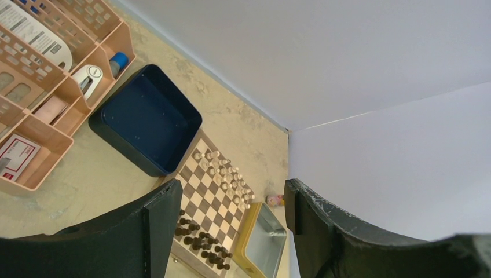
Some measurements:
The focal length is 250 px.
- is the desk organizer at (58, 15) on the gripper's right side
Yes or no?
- No.
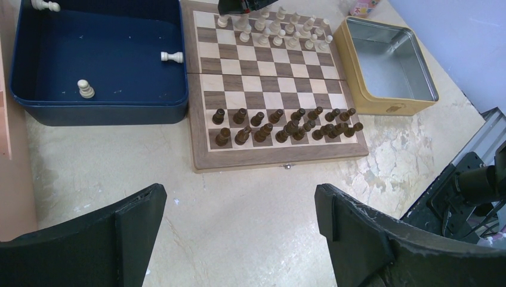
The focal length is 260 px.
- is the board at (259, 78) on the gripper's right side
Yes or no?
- Yes.
